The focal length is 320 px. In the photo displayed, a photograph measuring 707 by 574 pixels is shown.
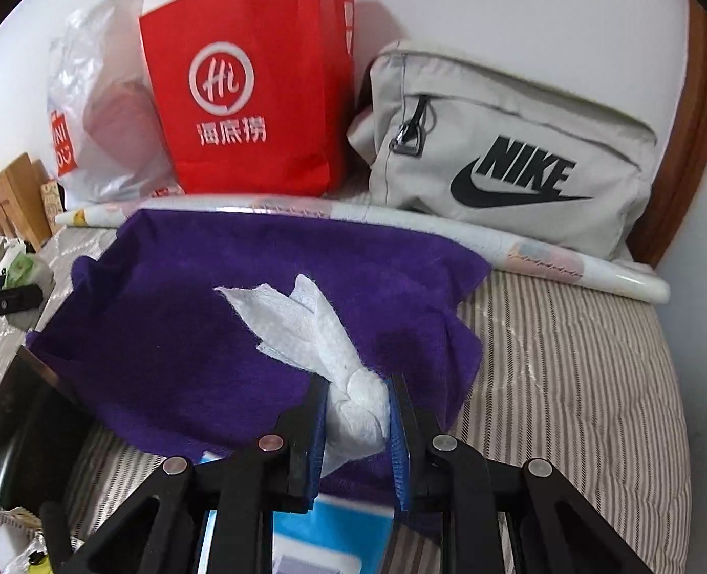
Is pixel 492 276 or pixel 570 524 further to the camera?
pixel 492 276

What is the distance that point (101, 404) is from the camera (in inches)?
5.97

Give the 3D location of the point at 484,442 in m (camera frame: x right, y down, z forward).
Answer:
(0.084, 0.099, 0.172)

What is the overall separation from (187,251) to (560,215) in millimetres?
367

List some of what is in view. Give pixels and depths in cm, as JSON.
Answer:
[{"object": "striped bedcover", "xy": [582, 390], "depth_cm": 19.0}, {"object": "spread purple cloth", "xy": [228, 323], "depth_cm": 23.4}, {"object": "crumpled white paper tissue", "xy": [330, 343], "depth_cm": 13.0}]

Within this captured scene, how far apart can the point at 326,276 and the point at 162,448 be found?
0.182 metres

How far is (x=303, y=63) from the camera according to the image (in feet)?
0.785

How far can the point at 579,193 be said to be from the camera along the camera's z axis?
0.231 m

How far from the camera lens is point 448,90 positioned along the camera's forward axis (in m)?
0.239

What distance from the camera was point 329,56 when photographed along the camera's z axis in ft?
0.812

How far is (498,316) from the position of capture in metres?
0.243

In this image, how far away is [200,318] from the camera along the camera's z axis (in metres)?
0.236

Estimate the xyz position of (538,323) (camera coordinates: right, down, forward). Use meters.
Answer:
(0.159, 0.030, 0.236)

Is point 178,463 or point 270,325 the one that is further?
point 270,325

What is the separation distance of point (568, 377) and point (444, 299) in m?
0.126

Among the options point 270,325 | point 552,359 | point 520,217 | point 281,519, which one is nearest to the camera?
point 281,519

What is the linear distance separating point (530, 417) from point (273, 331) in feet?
0.589

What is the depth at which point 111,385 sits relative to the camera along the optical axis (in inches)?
7.24
